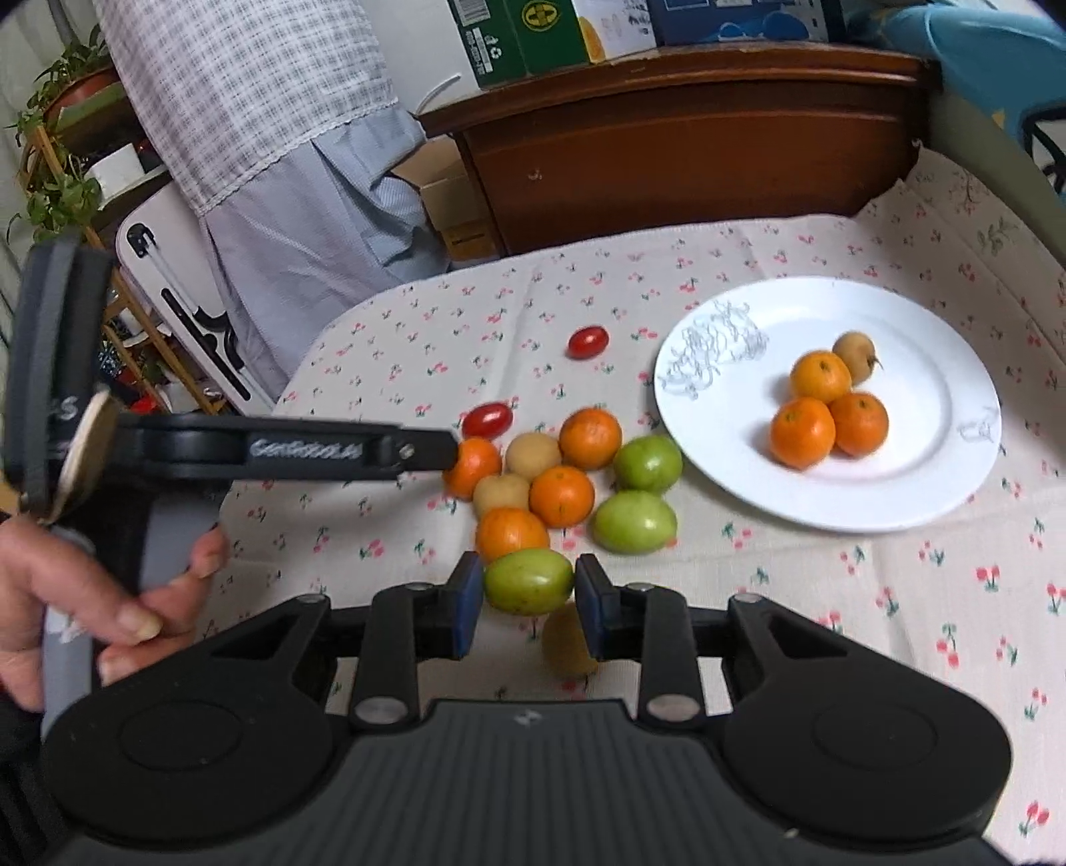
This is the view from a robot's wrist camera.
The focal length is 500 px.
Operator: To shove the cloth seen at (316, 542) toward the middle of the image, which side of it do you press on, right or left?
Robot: Left
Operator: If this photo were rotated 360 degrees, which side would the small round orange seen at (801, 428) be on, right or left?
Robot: Right
